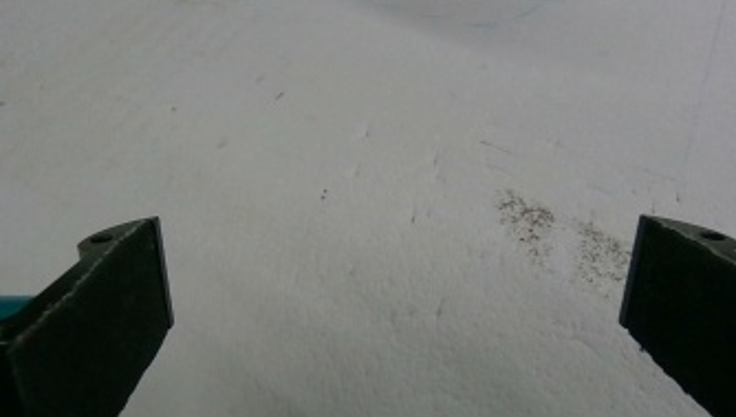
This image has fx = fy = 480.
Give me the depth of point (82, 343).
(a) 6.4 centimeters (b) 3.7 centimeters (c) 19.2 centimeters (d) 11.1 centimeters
(a)
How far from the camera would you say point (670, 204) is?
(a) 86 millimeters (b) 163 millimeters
(b)
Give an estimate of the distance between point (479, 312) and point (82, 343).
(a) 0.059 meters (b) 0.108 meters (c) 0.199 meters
(b)
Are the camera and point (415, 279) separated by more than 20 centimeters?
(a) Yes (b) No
(b)
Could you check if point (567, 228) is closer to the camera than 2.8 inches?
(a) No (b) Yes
(a)
